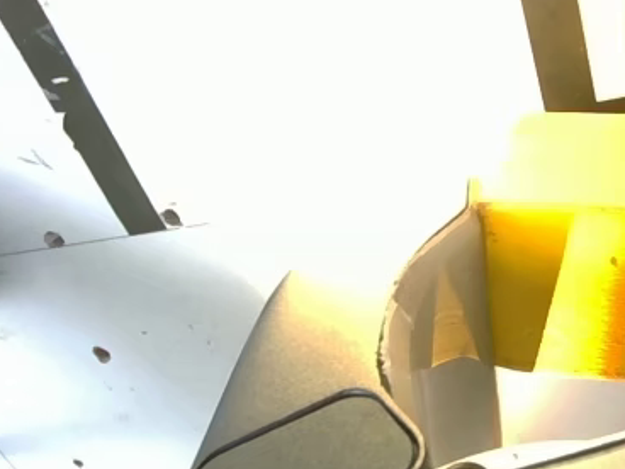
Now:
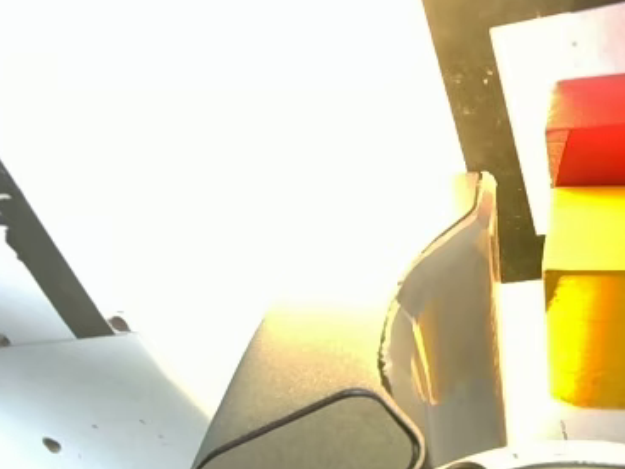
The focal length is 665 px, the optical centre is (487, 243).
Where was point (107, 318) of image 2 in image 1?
[160, 212]
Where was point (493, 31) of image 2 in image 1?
out of view
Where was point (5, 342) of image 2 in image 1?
[60, 242]
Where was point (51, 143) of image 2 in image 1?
[110, 19]
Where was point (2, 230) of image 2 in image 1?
[59, 116]
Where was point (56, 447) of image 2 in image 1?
[106, 357]
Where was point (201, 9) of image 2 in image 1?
out of view
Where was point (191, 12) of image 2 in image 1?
out of view
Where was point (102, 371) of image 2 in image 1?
[153, 271]
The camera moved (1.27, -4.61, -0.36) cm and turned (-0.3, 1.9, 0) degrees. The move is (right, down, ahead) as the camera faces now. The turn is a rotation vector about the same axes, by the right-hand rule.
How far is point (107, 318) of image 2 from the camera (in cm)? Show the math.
In image 1: (160, 212)
Lens distortion: small
Corrected for the turn = (160, 212) rotated by (0.3, -1.9, 0) degrees = (132, 208)
Disparity in y = 208 - 318 = -110 px
Pixels from centre = 208 - 243 = -35 px
Depth = (focal length * move down - pixels from centre * move ahead) / disparity = (665 * (-4.61) - (-35) * (-0.36)) / (-110) = (-3065.65 - 12.6) / (-110) = -3078.25 / (-110) = 28.0 cm
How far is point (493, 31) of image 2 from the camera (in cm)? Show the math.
In image 1: out of view, so can't triangulate
Depth by eye ~ 19.3 cm
